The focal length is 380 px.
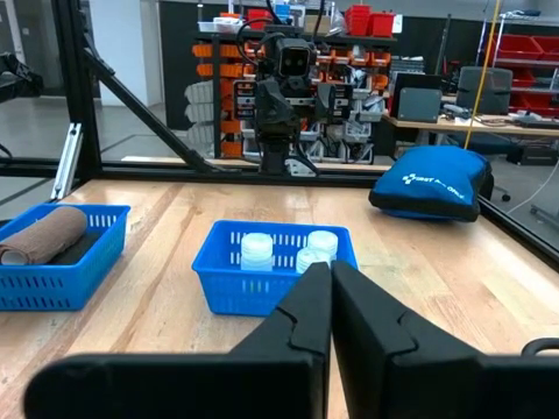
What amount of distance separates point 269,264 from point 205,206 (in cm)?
28.1

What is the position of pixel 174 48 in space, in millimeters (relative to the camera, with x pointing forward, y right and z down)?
(3452, -951, -1457)

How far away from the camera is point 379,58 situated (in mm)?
2168

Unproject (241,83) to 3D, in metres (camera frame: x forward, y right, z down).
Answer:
(0.569, -0.056, -0.188)

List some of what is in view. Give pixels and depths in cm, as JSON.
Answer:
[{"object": "blue zipped pouch", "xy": [429, 184], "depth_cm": 57.0}]

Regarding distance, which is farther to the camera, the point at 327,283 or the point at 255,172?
the point at 255,172

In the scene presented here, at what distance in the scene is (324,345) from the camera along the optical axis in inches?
2.40

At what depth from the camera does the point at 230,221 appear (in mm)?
431

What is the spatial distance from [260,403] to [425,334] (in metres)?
0.038

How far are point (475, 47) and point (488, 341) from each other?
3.859 metres

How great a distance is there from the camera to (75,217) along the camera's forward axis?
1.372 feet

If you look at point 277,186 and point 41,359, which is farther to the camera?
point 277,186

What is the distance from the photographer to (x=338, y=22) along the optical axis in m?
2.153

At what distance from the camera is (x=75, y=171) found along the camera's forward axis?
686mm

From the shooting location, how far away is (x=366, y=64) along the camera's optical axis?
214.8cm

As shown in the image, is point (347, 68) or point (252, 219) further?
point (347, 68)

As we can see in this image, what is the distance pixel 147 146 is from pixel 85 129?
9.145 feet

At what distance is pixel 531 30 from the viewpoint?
3515 mm
